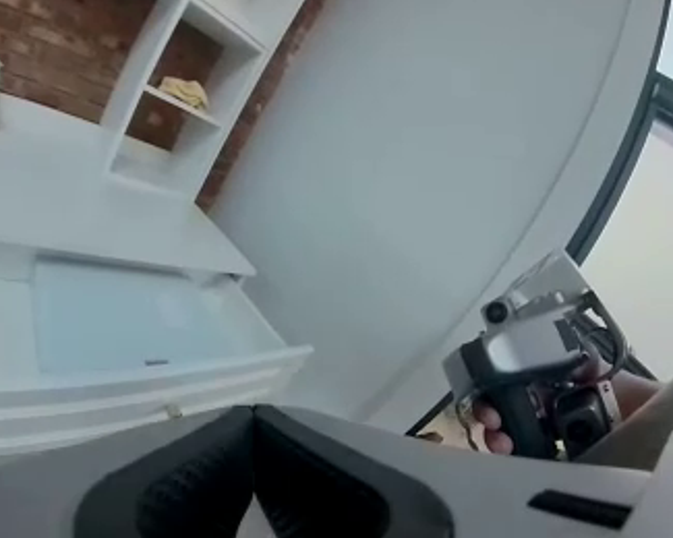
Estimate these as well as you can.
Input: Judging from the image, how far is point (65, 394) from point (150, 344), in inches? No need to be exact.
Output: 7
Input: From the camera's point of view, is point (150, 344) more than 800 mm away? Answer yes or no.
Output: No
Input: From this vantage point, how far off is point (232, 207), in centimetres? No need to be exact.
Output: 122
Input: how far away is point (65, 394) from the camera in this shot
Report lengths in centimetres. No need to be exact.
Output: 23
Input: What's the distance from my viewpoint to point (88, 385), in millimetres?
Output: 241
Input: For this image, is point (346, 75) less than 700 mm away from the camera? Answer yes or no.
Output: No
